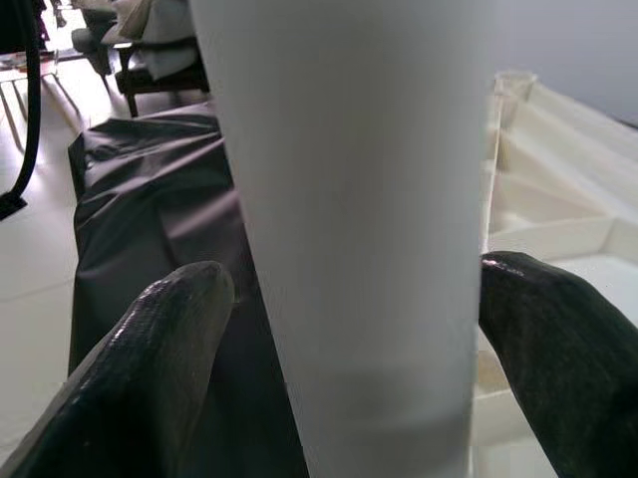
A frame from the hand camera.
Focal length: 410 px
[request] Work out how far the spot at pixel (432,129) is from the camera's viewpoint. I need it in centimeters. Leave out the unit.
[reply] 5.9
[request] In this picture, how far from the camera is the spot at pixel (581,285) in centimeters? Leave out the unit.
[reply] 7.1
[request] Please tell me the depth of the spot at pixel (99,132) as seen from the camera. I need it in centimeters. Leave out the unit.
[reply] 46.4
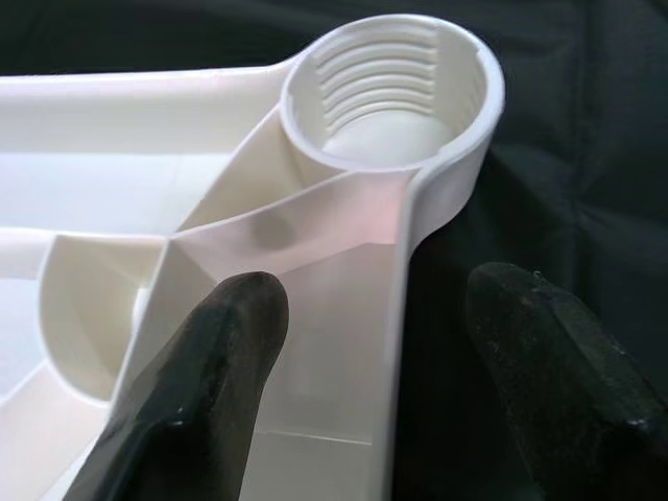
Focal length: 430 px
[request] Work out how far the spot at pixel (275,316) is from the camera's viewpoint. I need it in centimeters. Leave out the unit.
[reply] 9.1
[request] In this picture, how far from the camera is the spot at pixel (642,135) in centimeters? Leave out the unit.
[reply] 14.6
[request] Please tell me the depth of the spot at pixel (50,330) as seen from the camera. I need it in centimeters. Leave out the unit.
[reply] 11.3
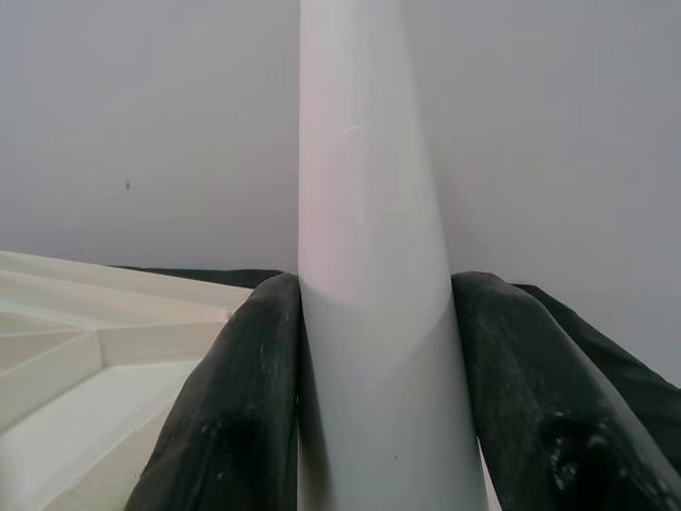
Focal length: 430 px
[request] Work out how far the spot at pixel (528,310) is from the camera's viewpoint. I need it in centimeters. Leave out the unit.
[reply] 7.0
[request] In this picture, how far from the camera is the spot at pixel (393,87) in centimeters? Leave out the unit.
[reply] 9.4
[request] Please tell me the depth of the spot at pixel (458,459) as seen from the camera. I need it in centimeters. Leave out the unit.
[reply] 7.4
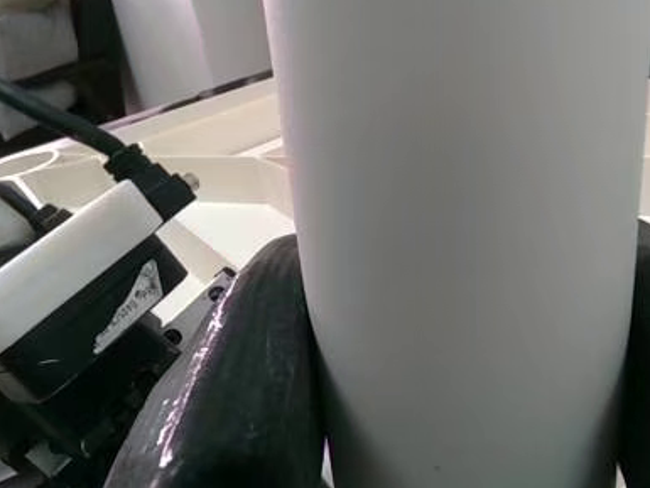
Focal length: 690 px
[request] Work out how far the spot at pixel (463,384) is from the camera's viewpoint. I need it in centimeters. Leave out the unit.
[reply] 6.3
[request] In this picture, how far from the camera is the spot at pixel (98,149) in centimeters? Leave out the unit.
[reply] 16.6
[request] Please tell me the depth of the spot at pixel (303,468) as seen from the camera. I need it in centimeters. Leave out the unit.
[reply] 6.5
